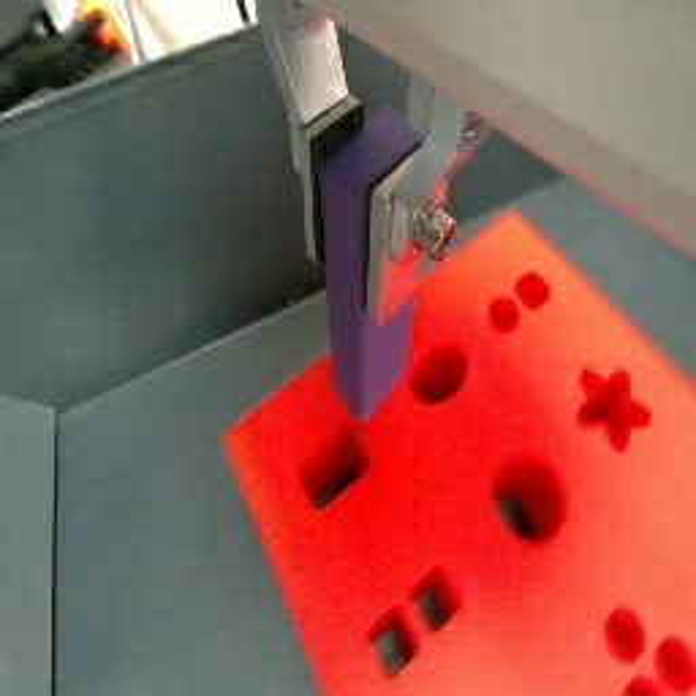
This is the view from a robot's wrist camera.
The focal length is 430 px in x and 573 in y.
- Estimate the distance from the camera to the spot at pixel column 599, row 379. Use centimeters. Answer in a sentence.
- Measured from the camera, the spot at pixel column 599, row 379 is 24.1 centimetres away.
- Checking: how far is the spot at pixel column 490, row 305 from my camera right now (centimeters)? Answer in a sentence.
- The z-distance from the camera to the spot at pixel column 490, row 305 is 26.8 centimetres.
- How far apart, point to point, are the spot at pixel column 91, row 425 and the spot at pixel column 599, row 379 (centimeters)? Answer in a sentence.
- The vector from the spot at pixel column 91, row 425 to the spot at pixel column 599, row 379 has a length of 34.0 centimetres.
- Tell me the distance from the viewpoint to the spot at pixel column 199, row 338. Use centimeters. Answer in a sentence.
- Seen from the camera, the spot at pixel column 199, row 338 lies at a depth of 32.8 centimetres.
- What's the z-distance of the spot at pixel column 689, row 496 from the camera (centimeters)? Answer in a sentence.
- The spot at pixel column 689, row 496 is at a depth of 20.9 centimetres.
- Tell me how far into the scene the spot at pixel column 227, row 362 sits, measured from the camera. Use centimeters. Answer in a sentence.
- The distance from the camera to the spot at pixel column 227, row 362 is 32.4 centimetres.
